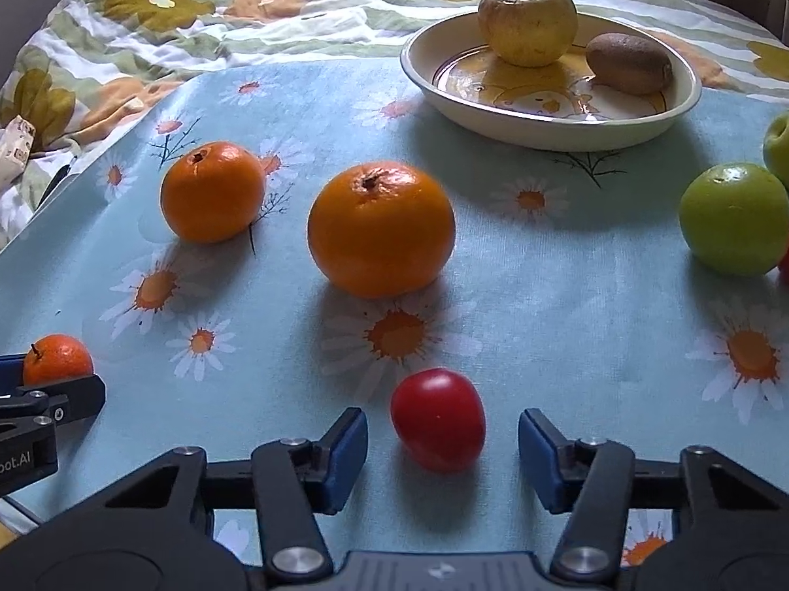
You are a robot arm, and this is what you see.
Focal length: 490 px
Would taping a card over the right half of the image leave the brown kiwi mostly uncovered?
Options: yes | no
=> no
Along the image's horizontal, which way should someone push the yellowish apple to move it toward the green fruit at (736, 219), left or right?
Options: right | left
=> right
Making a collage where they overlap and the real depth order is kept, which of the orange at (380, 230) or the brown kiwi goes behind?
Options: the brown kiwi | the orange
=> the brown kiwi
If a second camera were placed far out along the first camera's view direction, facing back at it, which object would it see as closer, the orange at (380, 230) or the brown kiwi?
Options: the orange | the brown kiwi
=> the brown kiwi
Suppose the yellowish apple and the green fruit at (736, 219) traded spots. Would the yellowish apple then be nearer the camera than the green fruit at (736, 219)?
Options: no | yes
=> yes
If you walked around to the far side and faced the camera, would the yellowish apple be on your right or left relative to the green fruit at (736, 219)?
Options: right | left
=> right
